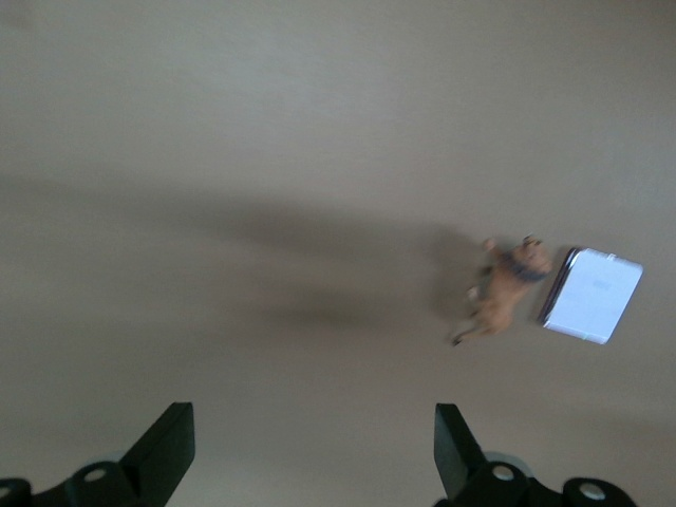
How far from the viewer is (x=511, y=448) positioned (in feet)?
1.52

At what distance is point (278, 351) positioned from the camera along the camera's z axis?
1.316 feet

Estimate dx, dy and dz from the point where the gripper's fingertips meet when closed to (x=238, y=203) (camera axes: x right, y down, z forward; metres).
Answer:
(-0.080, -0.110, 0.195)

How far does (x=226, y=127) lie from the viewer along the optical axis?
0.34 meters

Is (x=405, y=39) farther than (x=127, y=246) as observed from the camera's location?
No

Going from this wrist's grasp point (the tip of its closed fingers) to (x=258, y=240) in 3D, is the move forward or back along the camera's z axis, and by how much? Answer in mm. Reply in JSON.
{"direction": "forward", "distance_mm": 206}

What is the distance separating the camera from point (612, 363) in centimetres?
44.5

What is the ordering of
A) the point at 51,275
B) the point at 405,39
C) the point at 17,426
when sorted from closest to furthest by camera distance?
the point at 405,39 → the point at 51,275 → the point at 17,426

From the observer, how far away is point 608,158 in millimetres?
381

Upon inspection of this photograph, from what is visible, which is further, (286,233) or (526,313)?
(526,313)

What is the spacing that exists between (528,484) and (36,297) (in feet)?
1.36

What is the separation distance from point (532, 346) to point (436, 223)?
0.576ft

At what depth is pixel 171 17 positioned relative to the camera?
0.32 metres

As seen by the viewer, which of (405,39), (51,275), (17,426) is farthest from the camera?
(17,426)

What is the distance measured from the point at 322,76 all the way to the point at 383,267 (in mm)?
177

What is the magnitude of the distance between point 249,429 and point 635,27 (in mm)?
518

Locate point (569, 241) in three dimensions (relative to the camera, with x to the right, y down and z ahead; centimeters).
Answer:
(22.5, -1.7, 40.1)

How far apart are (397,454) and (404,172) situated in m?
0.30

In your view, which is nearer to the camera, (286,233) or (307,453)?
(286,233)

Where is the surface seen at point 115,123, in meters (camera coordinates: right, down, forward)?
(-0.185, -0.111, 0.332)

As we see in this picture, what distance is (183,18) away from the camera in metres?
0.32

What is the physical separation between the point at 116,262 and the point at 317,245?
179 millimetres

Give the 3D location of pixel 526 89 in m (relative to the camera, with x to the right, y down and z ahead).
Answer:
(0.163, -0.149, 0.357)

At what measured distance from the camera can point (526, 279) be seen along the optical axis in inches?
13.57

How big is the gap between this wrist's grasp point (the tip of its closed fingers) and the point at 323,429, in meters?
0.29

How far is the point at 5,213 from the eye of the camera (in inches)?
13.45

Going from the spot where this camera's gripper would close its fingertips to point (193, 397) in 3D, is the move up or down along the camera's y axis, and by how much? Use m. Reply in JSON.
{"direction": "down", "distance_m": 0.077}
